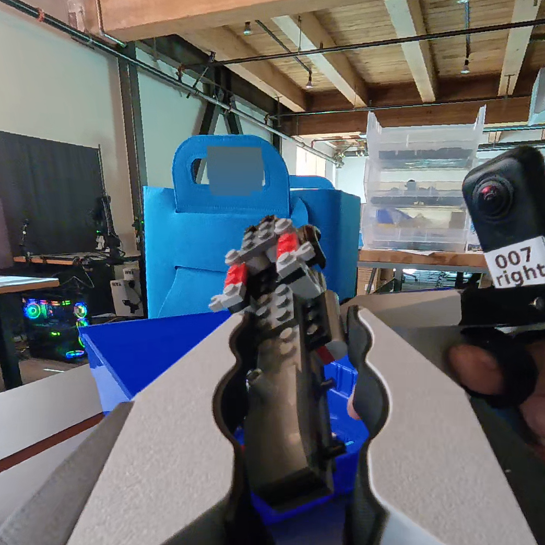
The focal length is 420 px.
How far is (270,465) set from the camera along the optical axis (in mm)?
98

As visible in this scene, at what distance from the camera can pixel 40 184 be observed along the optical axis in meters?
4.295

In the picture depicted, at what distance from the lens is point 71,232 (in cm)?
455.1

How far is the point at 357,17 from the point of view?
222.59 inches

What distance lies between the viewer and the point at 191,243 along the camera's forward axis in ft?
2.189

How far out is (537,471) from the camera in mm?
67

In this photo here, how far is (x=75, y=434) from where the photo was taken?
0.421 meters

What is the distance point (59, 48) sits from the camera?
4.765 metres

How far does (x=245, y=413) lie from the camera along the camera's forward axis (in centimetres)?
10.6
